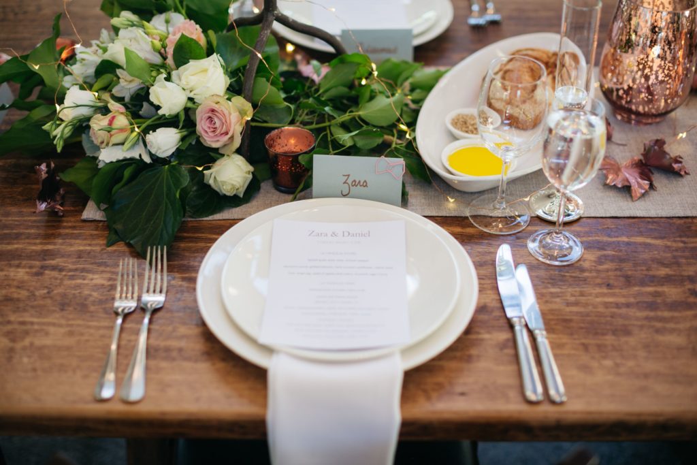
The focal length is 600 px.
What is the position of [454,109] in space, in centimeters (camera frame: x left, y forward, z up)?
(-22, 126, 26)

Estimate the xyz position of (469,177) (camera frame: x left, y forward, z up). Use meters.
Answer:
(-0.21, 1.02, 0.09)

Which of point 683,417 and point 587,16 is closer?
point 683,417

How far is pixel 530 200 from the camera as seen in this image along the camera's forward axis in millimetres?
1054

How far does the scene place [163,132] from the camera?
97cm

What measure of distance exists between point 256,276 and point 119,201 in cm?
30

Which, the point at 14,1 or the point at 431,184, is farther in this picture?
the point at 14,1

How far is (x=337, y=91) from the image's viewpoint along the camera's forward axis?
1159 millimetres

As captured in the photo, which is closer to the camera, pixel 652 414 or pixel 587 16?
pixel 652 414

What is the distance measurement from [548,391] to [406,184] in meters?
0.48

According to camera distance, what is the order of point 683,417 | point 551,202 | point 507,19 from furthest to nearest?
point 507,19 > point 551,202 > point 683,417

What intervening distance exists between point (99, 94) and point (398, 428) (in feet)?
2.55

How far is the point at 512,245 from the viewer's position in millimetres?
959

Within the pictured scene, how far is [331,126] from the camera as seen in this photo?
1.11 meters

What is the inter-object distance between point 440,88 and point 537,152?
0.25 m

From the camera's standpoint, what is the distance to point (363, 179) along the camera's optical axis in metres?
0.99

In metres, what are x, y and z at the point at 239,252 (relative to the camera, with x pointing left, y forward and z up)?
(0.16, 0.87, -0.03)

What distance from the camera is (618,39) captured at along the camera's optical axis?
114cm

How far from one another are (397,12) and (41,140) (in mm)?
901

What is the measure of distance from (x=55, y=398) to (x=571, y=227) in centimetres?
81

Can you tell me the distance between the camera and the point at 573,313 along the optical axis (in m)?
0.84

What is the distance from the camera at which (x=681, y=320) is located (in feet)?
2.71

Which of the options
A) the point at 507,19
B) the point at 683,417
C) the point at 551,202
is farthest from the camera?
the point at 507,19
